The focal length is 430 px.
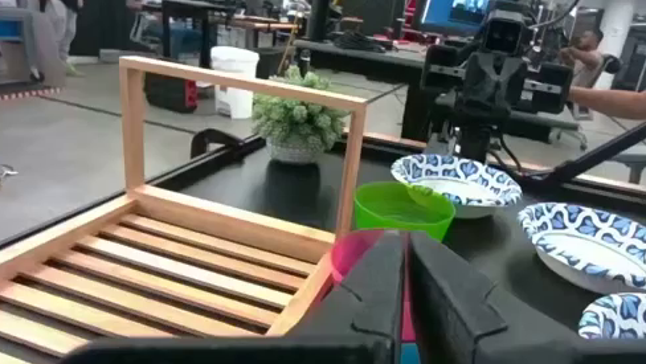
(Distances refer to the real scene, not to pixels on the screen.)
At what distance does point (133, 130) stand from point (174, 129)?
377.7 cm

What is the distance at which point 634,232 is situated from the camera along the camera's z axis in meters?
0.515

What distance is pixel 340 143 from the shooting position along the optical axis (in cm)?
84.5

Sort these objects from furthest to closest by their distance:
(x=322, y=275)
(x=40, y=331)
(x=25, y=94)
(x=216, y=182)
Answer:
(x=25, y=94) → (x=216, y=182) → (x=322, y=275) → (x=40, y=331)

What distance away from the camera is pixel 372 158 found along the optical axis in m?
0.796

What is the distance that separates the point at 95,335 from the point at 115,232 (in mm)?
145

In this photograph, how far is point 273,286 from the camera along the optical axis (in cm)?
40.4

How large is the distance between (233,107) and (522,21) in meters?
4.193

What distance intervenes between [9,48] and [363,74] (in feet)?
16.661

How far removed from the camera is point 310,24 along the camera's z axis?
1316 millimetres

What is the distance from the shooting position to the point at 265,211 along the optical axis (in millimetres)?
549

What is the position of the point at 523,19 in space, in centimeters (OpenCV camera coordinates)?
(27.1, -22.1, 55.0)

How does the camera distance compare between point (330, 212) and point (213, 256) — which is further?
point (330, 212)

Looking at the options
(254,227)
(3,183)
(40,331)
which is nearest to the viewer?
(40,331)

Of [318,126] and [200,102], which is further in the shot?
[200,102]

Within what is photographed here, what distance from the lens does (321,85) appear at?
0.668 meters

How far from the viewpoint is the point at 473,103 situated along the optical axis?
53.5 cm

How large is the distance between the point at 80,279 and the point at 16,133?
388.7cm

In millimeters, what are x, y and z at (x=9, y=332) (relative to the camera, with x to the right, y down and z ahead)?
(-217, 105, 322)

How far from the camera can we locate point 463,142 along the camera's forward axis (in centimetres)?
70.5

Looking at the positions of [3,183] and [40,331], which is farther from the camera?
[3,183]

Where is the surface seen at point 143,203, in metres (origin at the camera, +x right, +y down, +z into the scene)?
(-0.195, 0.023, 0.492)

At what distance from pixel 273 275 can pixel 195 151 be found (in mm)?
404
